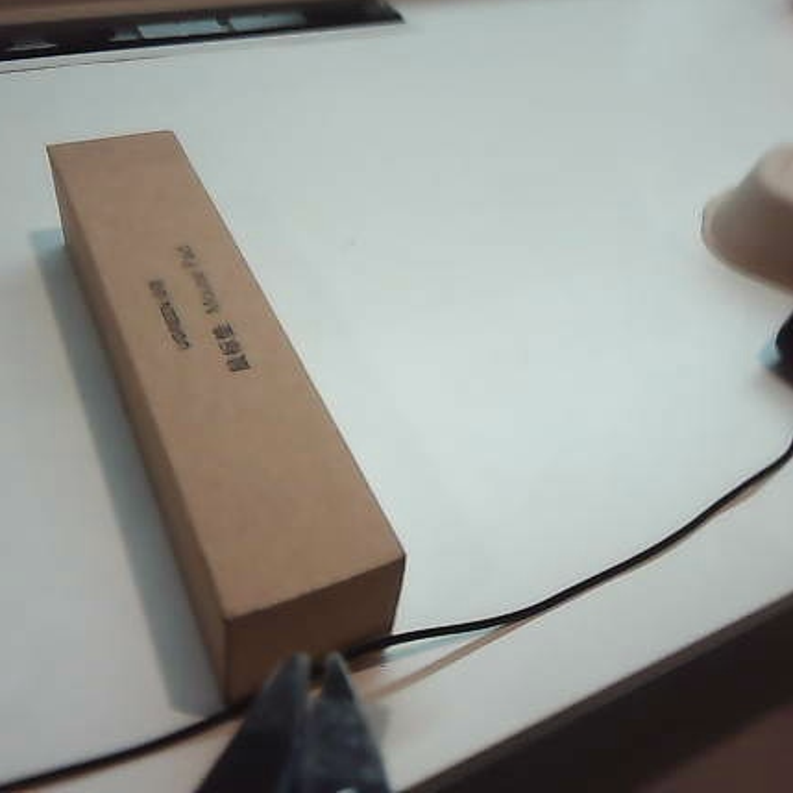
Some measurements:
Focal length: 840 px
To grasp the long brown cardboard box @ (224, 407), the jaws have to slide left.
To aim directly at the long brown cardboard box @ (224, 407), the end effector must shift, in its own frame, down.
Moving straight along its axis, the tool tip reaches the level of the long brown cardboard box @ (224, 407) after 8.4 inches.
